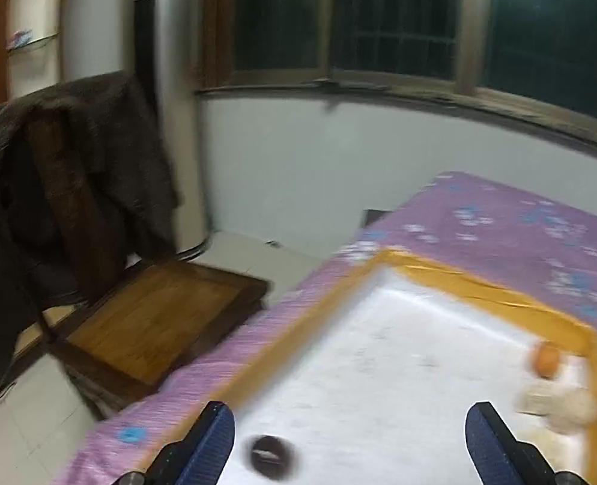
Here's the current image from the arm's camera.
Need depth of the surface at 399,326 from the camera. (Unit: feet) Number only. 1.0
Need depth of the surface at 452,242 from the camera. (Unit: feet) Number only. 1.5
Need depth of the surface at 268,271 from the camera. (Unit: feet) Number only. 5.9
